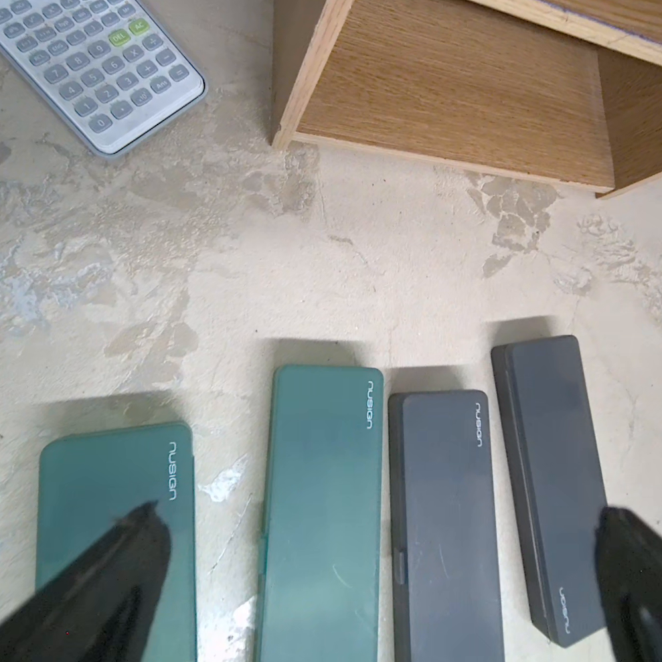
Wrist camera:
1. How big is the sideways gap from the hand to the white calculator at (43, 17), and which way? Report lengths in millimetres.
left: 194 millimetres
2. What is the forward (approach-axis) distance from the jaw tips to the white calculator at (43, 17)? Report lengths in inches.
approximately 9 inches
